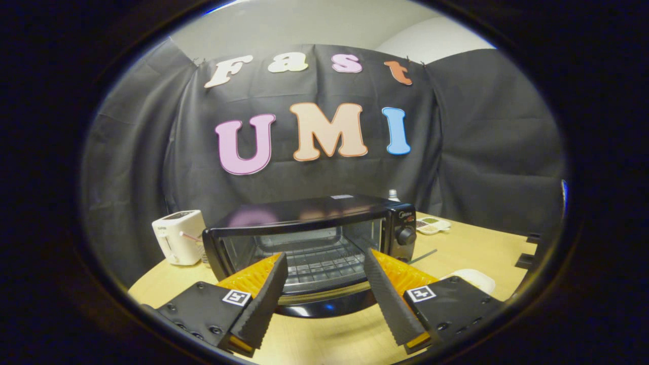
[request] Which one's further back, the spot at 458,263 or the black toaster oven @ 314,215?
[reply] The spot at 458,263, it's more distant.
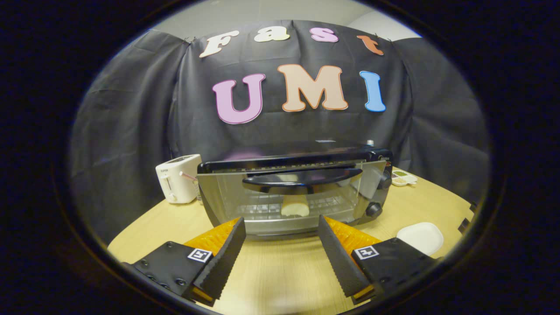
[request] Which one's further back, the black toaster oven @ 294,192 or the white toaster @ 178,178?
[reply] The white toaster, it's more distant.
